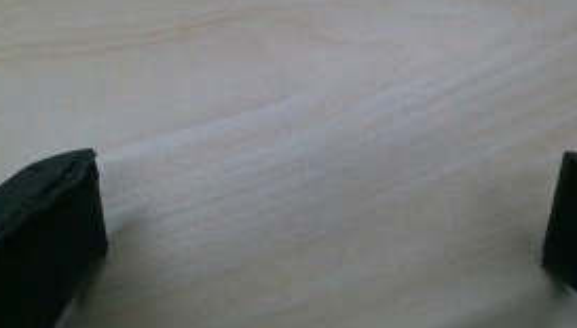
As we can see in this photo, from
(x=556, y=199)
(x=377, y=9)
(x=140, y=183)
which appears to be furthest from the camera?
(x=377, y=9)

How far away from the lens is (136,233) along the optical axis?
0.10 meters

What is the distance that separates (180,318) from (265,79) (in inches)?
2.33

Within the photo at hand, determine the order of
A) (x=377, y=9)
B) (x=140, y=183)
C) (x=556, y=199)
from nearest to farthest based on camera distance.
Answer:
1. (x=556, y=199)
2. (x=140, y=183)
3. (x=377, y=9)

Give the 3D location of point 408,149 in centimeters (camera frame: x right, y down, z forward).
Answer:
(2.8, -0.4, 10.8)

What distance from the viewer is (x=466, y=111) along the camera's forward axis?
0.11 m

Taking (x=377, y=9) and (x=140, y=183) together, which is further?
(x=377, y=9)

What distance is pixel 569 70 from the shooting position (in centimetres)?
11.7

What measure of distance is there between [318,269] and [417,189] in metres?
0.03

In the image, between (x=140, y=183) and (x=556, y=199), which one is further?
(x=140, y=183)

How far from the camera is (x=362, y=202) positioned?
0.10 meters

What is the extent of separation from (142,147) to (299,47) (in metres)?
0.05

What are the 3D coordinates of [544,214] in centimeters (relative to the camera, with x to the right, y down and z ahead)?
(5.6, 1.1, 10.2)

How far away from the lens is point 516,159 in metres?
0.11

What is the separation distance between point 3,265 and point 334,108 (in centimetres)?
7.6

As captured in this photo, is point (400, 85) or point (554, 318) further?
point (400, 85)

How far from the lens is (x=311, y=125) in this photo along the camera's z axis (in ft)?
0.36

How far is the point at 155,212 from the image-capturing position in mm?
102

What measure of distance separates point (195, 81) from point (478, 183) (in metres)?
0.07

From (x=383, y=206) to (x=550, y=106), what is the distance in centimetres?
5.1

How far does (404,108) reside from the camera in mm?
112

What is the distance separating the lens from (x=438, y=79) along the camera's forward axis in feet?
0.38

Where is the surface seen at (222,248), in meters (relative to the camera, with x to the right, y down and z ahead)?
(-0.014, 0.018, 0.099)
